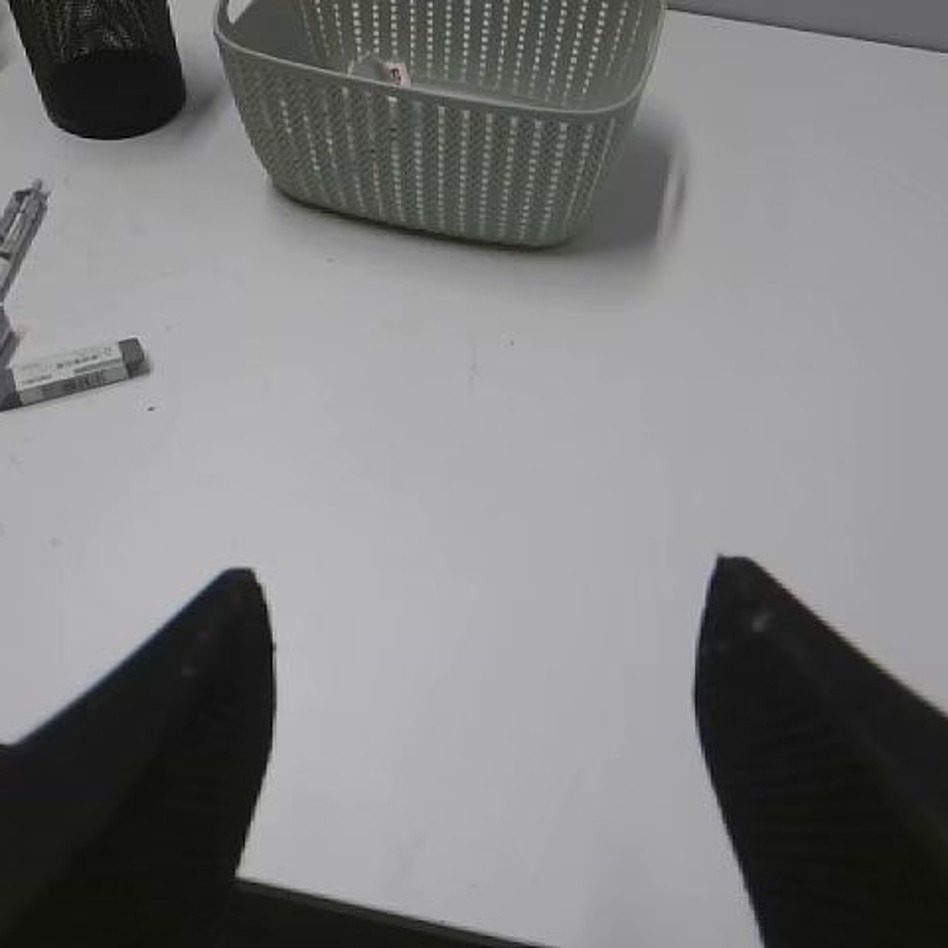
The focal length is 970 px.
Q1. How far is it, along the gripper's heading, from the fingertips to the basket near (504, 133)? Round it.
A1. Measured along the approach axis, the fingertips are short of the basket near (504, 133) by 14 in.

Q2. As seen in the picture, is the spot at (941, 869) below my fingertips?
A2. Yes.

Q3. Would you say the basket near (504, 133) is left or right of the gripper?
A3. The basket near (504, 133) is positioned to the gripper's right.

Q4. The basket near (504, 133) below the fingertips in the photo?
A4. No.

